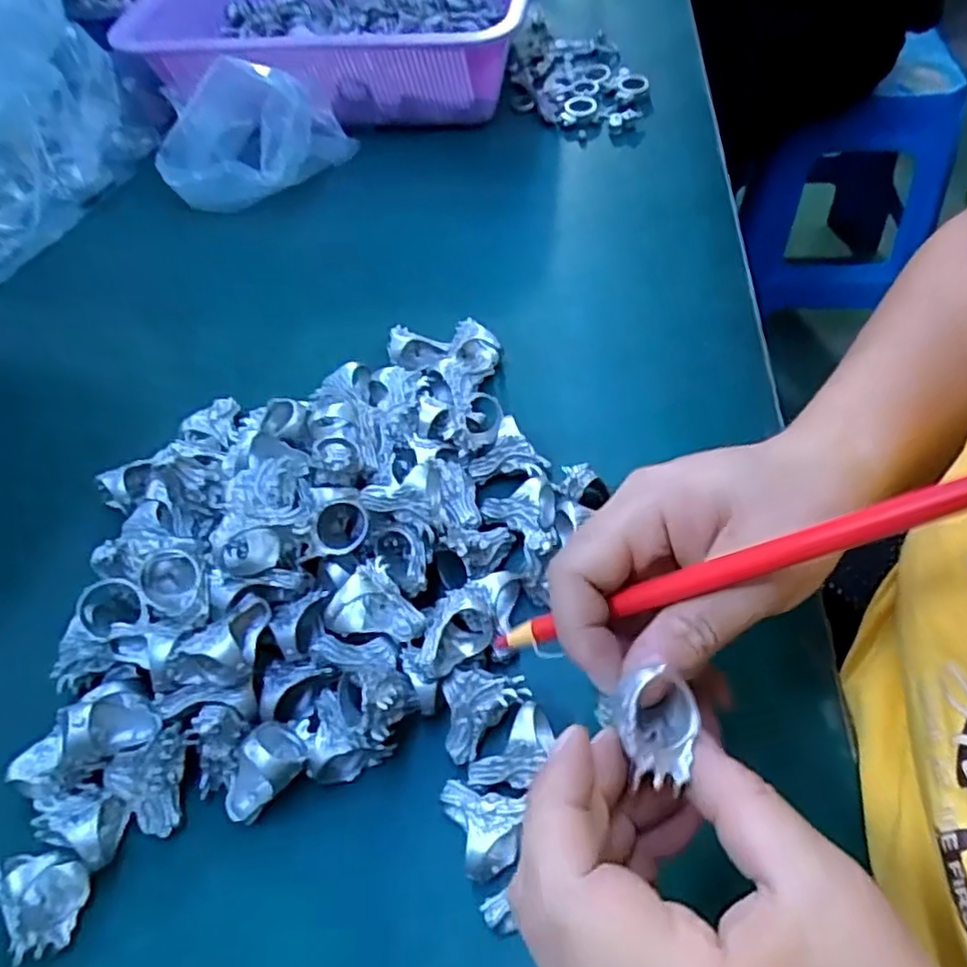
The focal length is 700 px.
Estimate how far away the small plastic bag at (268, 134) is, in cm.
48.5
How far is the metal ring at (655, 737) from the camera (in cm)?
20.2
